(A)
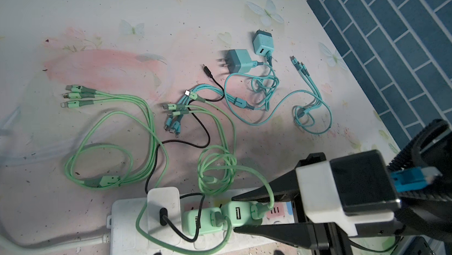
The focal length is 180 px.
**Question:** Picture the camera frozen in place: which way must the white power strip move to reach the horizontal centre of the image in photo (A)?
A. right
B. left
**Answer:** A. right

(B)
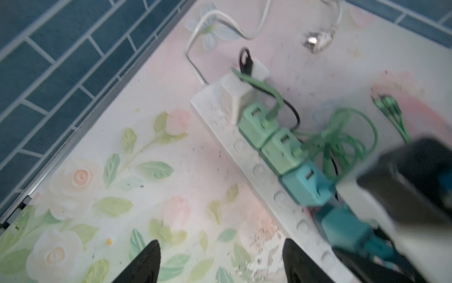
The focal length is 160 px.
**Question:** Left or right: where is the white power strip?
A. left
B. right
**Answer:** B. right

